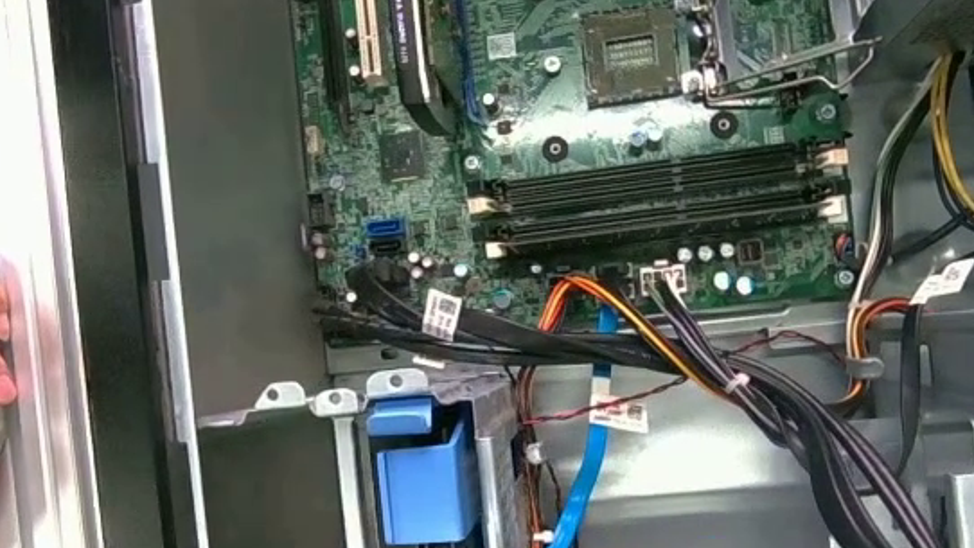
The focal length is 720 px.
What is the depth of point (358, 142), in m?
0.340
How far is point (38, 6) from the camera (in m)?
0.388
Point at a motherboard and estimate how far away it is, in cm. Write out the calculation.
Location: (550, 90)
Edge pixels: (302, 114), (847, 114)
Size in the image = 847 - 302 = 545 px
Real size: about 24.7 cm
Distance = focal length * real size / size in the image = 720 * 24.7 / 545 = 32.6 cm
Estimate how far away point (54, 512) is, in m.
0.392
